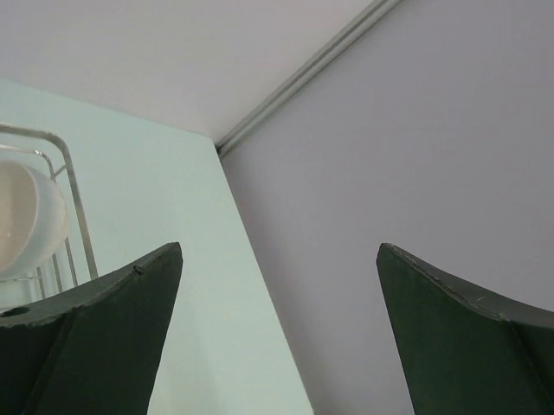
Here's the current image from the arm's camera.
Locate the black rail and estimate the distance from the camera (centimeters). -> I can't spot any black rail.
What's the spatial distance between the spot at pixel 145,236 and the spot at pixel 316,391? -> The distance from the spot at pixel 145,236 to the spot at pixel 316,391 is 46 centimetres.
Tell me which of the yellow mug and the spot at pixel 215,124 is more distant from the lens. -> I can't see the yellow mug here.
How far is the spot at pixel 320,329 from where the picture was taken? -> In this image, the depth of the spot at pixel 320,329 is roughly 69 centimetres.
Check whether the distance from the camera to the white bowl is below 10 centimetres. Yes or no? -> no
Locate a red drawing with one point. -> This image doesn't seem to have a red drawing in it.
